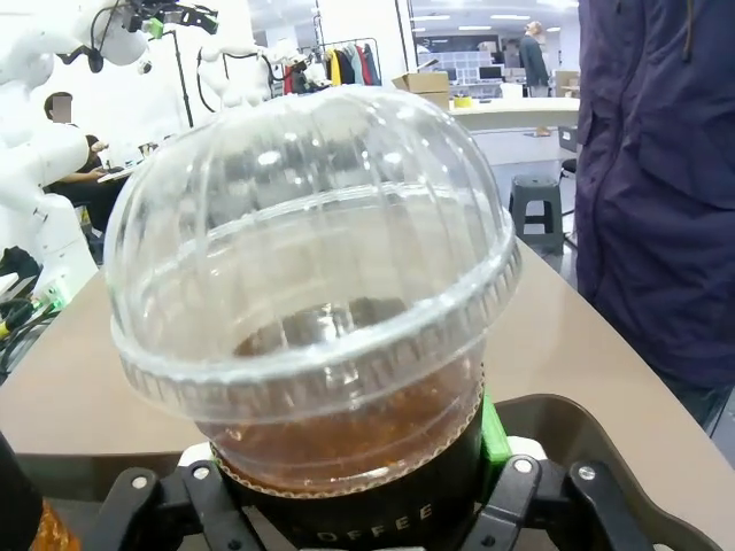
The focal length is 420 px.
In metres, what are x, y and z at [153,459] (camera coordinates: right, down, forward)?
(-0.119, 0.096, 0.195)

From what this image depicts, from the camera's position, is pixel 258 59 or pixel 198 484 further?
pixel 258 59

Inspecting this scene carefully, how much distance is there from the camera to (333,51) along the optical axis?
3736 millimetres

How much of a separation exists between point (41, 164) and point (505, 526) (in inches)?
36.79

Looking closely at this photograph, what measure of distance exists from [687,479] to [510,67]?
659.2cm

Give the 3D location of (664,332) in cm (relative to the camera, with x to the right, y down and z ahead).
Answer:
(31.3, 4.9, 36.1)

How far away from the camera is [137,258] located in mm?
77

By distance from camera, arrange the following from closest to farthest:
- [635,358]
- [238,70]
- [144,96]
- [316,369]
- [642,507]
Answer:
[316,369]
[642,507]
[635,358]
[144,96]
[238,70]

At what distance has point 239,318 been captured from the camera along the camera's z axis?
7.5 centimetres

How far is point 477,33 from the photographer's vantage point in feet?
16.896

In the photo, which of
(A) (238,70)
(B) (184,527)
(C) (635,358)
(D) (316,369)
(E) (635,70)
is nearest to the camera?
(D) (316,369)

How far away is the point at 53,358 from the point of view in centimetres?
35.3

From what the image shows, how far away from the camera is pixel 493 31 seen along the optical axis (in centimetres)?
513.8

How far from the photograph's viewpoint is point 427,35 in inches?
199.01

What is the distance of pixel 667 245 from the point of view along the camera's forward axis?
1.100 feet

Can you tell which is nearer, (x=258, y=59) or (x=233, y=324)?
(x=233, y=324)

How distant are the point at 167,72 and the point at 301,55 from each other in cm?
90.6

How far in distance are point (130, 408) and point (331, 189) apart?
290 millimetres

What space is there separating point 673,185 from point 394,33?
4.998 metres

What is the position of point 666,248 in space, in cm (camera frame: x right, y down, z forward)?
(29.6, -3.7, 33.7)

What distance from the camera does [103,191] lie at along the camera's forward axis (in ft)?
8.233

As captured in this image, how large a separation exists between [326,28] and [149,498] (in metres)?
5.309

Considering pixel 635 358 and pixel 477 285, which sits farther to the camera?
pixel 635 358
